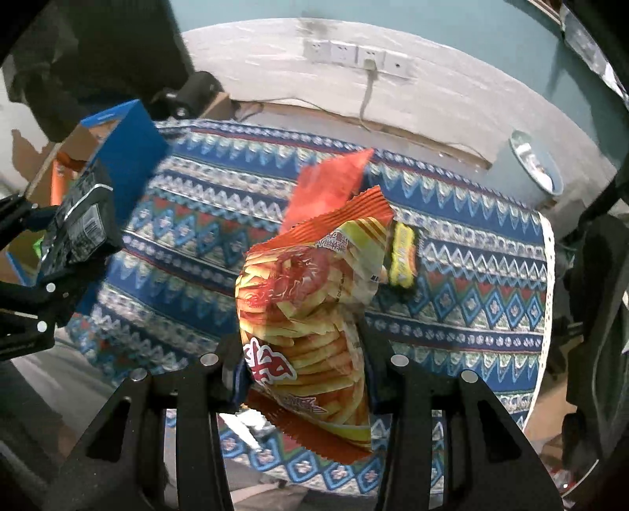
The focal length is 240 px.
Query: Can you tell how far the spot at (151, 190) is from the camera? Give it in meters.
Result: 0.285 m
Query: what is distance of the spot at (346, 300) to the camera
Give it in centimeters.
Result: 8.5 cm
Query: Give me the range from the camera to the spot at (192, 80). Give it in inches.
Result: 27.6 in
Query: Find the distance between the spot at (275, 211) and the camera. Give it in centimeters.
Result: 28.6 cm
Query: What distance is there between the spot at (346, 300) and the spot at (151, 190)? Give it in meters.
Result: 0.322 m
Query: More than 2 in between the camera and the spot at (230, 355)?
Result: yep
